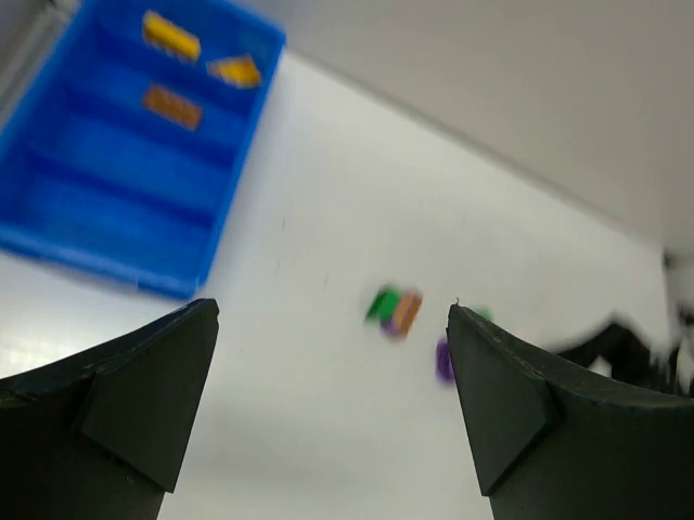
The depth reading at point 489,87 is 24.1 inches.
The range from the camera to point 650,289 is 33.5 inches.
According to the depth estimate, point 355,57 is 24.1 inches from the camera.
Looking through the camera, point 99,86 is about 18.8 inches away.
